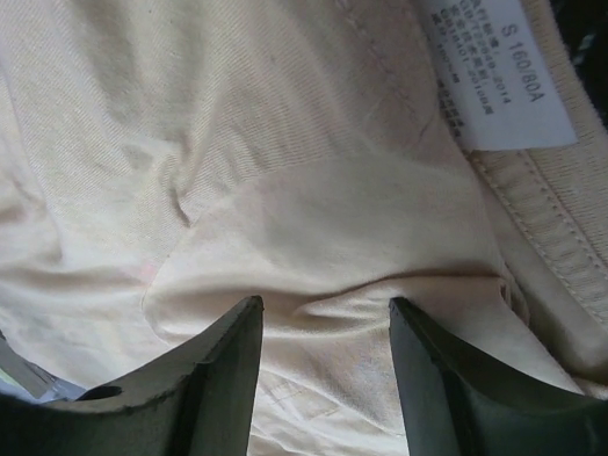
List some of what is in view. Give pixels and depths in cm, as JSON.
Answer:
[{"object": "white size label", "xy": [497, 65], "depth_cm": 8.8}]

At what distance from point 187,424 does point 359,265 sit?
0.248 ft

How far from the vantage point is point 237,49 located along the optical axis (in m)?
0.113

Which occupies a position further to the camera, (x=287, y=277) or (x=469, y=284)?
(x=287, y=277)

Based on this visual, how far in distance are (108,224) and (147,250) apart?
1.9 cm

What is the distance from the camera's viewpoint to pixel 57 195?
0.195m

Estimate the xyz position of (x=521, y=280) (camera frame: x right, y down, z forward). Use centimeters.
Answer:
(5.8, 1.4, 11.7)

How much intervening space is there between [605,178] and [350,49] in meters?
0.059

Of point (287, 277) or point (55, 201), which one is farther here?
point (55, 201)

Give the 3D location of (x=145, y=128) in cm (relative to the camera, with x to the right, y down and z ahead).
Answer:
(-4.9, -3.1, 14.6)

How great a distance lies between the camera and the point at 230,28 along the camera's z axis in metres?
0.110

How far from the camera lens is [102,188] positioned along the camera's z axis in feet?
0.591

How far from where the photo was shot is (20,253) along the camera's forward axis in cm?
30.3

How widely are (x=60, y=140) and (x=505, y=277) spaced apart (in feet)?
0.520

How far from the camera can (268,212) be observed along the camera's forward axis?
0.458ft

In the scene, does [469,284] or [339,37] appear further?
[469,284]

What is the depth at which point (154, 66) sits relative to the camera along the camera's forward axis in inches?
5.13

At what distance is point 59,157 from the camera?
0.585 feet
